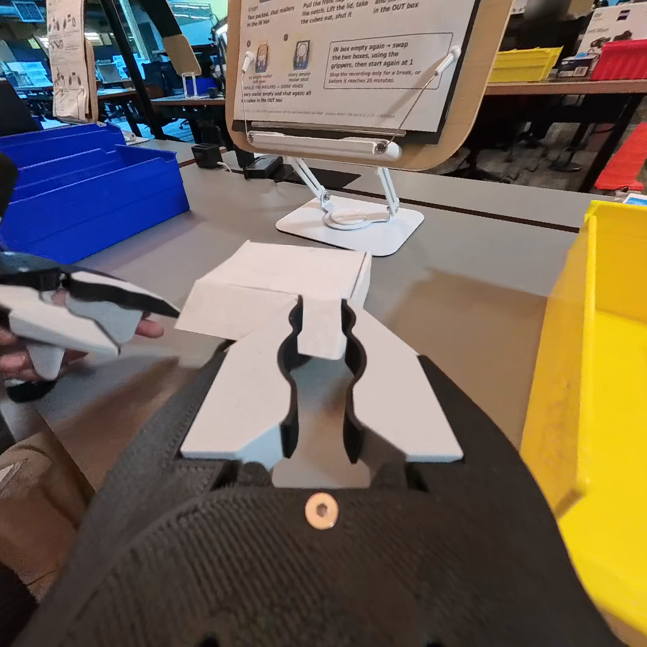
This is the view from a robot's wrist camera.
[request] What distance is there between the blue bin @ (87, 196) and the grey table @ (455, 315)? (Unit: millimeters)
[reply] 550 millimeters
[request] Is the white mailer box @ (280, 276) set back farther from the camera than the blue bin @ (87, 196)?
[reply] No
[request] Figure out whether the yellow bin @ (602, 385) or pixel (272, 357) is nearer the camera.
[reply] Pixel (272, 357)
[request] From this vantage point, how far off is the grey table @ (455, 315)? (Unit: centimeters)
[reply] 30.2 centimeters
